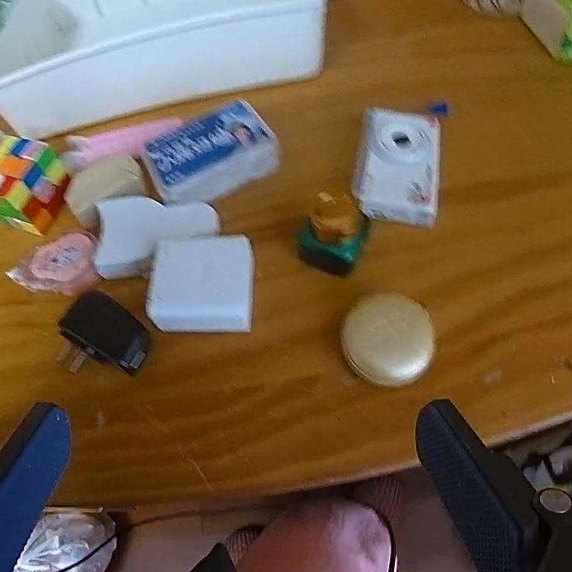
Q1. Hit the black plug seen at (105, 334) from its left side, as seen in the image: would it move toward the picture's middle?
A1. yes

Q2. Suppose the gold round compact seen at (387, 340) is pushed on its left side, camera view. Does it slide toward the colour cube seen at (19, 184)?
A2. no

